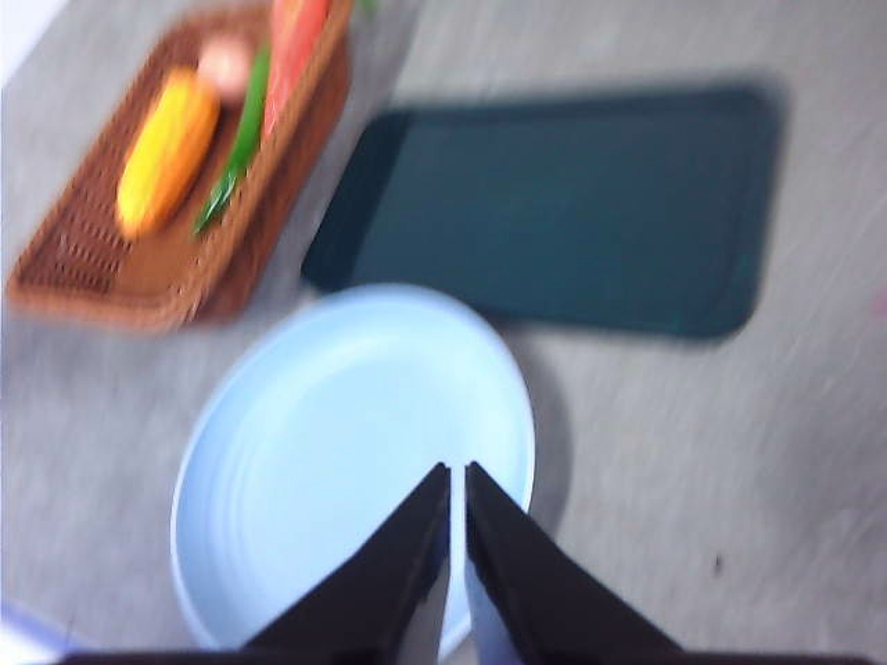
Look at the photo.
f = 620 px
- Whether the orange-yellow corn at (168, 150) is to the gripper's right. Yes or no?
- no
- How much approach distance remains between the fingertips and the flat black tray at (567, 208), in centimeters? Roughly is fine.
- 24 centimeters
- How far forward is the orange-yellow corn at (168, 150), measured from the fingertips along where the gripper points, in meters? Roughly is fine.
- 0.38 meters
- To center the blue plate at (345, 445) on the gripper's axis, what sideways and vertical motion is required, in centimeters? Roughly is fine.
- left: 6 centimeters, down: 11 centimeters
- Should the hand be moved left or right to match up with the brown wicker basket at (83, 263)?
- left
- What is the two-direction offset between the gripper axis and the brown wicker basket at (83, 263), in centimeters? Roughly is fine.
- left: 28 centimeters, down: 5 centimeters
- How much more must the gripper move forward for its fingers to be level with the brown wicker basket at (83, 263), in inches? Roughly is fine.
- 14 inches
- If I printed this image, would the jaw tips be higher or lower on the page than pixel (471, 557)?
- higher
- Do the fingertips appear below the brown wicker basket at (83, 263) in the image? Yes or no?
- yes
